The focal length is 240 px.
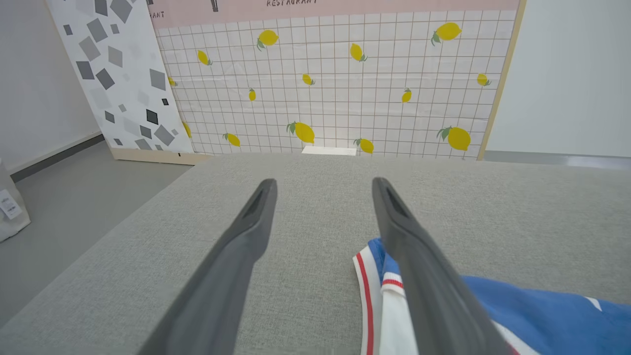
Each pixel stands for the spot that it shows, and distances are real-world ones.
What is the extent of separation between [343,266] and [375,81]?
2.477 feet

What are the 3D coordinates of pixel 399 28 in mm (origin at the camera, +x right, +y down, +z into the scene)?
(272, -446, 753)

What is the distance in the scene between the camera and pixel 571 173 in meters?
0.37

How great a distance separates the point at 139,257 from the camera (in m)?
0.28

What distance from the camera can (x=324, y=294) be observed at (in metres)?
0.22

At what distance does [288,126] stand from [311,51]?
0.31m

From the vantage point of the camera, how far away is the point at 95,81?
1113mm

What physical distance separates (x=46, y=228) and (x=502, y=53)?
1803mm

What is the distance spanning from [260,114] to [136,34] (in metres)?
0.59

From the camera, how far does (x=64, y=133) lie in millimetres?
1414

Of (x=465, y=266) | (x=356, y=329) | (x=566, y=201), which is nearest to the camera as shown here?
(x=356, y=329)

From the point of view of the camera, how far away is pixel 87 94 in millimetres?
1168

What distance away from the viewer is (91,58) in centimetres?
104.9

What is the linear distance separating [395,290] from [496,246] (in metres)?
0.15

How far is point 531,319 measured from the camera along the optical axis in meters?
0.17

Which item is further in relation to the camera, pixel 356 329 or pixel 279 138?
pixel 279 138

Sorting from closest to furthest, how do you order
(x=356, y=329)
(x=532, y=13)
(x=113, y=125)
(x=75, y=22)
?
1. (x=356, y=329)
2. (x=532, y=13)
3. (x=75, y=22)
4. (x=113, y=125)

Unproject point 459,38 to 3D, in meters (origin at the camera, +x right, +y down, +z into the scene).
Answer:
(0.455, -0.406, 0.731)

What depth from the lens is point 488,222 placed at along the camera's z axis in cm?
27.8

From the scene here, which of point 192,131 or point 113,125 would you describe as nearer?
point 192,131

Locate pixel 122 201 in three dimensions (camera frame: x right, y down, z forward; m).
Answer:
(-0.858, 0.146, 1.053)

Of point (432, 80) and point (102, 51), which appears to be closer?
point (432, 80)

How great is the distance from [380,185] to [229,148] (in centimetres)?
111.6
